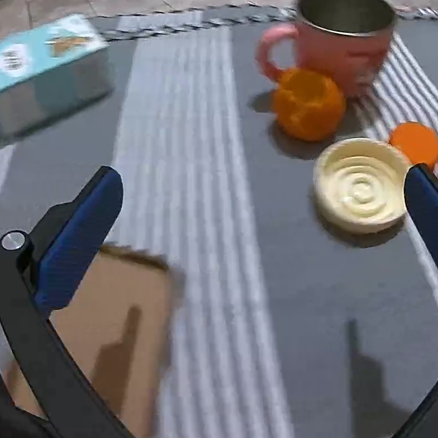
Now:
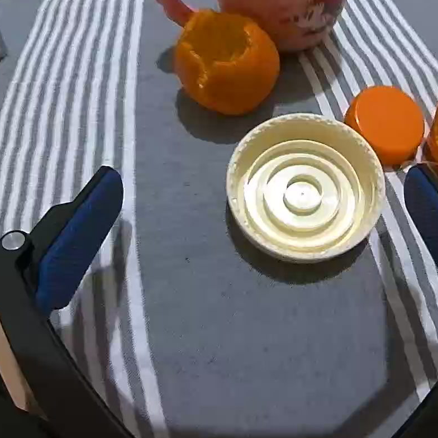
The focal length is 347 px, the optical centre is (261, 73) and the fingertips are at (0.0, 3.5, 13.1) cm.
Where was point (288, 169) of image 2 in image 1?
[352, 175]
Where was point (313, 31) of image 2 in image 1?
[364, 84]
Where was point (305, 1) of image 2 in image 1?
[362, 64]
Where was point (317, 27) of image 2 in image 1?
[367, 82]
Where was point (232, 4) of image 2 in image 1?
[310, 64]
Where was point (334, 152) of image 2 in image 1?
[383, 164]
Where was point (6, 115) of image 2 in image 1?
[124, 137]
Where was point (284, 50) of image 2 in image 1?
[348, 97]
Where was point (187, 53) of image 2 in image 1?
[287, 97]
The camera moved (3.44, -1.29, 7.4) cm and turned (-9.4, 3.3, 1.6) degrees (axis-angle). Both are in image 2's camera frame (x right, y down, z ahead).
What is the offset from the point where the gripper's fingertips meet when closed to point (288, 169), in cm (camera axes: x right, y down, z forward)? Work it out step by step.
Same point in image 1: (352, 175)
Lens distortion: small
With the camera's turn undone = (352, 175) rotated by (9.4, -3.3, -1.6) degrees = (330, 112)
Shift in y = 112 - 169 = -57 px
Pixels from centre = 112 - 73 = 39 px
Depth = (focal length * move down - pixels from centre * move ahead) / shift = (347 * (-1.29) - 39 * 7.4) / (-57) = (-447.63 - 288.6) / (-57) = -736.23 / (-57) = 12.9 cm
Right of the camera = (x - centre x) * depth / focal length = (288 - 261) * 12.9 / 347 = 1.0 cm
Down from the camera = (y - centre y) * depth / focal length = (169 - 73) * 12.9 / 347 = 3.6 cm
Offset = (right, down, depth) - fingertips = (1.0, 3.6, 12.9) - (0.0, 3.5, 13.1) = (1.0, 0.1, -0.2) cm
Between the fingers? yes
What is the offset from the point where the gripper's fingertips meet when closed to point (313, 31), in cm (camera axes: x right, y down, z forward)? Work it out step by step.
Same point in image 1: (364, 84)
Lens distortion: too large to triangulate
Depth: about 17.4 cm
Right of the camera = (x - centre x) * depth / focal length = (313 - 261) * 17.4 / 347 = 2.6 cm
Down from the camera = (y - centre y) * depth / focal length = (31 - 73) * 17.4 / 347 = -2.1 cm
Offset = (right, down, depth) - fingertips = (2.6, -2.1, 17.4) - (0.0, 3.5, 13.1) = (2.6, -5.6, 4.3) cm
Between the fingers? no
